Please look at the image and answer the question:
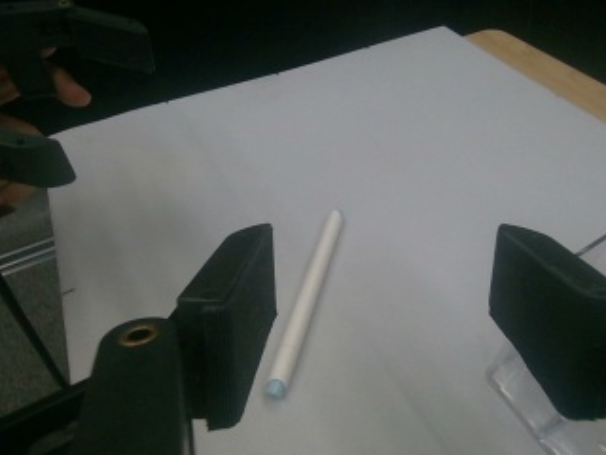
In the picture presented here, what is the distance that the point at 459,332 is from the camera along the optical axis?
258 mm

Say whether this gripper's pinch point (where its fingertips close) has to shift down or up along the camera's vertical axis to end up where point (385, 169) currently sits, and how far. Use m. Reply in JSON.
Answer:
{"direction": "up", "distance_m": 0.059}

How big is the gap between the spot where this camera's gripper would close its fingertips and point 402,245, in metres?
0.206

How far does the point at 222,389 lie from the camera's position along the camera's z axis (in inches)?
2.79

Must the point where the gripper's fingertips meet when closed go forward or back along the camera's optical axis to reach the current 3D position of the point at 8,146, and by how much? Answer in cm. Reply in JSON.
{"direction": "forward", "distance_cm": 6.1}

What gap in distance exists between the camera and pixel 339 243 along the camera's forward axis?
315 mm

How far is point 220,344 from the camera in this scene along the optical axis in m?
0.069

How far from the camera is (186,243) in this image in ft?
1.068

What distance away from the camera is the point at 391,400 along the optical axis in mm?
235

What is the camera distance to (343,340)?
262 millimetres

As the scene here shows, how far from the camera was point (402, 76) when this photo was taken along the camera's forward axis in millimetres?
470

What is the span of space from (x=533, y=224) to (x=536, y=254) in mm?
271

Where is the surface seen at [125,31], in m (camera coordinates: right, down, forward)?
(-0.094, -0.105, 0.228)

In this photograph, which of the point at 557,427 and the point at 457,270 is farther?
the point at 457,270

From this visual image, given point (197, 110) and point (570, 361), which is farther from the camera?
point (197, 110)

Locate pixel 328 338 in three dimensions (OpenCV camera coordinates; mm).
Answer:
(17, 71, 264)

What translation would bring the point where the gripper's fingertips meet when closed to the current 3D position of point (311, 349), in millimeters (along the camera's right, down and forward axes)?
(-13, 71, 149)

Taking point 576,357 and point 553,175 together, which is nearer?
point 576,357

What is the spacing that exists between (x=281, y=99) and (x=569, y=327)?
419 millimetres

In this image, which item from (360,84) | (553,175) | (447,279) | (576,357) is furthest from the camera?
(360,84)

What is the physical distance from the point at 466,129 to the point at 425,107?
5.5 cm

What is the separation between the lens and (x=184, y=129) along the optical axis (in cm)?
42.3

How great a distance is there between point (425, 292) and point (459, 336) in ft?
0.122

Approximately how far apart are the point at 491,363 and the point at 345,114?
0.282 meters

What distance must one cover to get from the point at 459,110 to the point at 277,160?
0.655ft

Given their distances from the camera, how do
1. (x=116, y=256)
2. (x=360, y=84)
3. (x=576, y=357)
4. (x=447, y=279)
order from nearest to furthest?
(x=576, y=357) < (x=447, y=279) < (x=116, y=256) < (x=360, y=84)

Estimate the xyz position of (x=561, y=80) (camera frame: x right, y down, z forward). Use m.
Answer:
(0.321, -0.182, 0.482)
